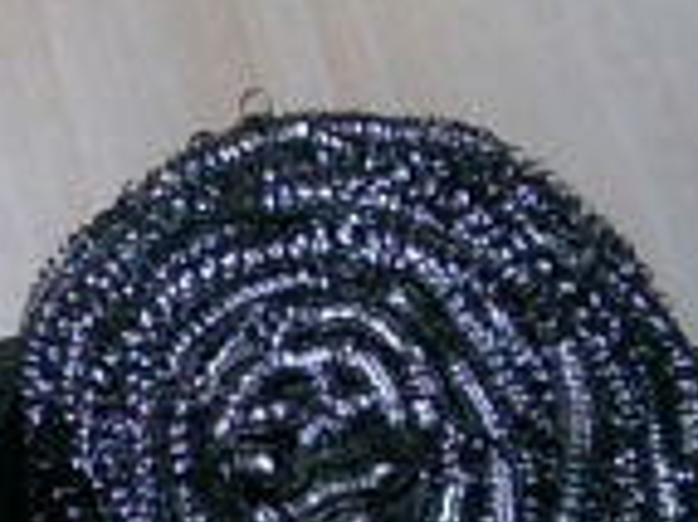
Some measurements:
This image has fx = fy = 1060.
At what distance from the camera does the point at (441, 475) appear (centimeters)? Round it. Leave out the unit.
7

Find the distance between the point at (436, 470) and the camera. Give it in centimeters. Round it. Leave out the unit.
7

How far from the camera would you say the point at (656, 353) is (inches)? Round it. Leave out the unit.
3

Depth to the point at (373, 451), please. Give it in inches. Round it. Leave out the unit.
3

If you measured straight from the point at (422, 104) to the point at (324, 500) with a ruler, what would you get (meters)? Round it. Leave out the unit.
0.10

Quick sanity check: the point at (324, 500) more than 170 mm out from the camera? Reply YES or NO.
NO

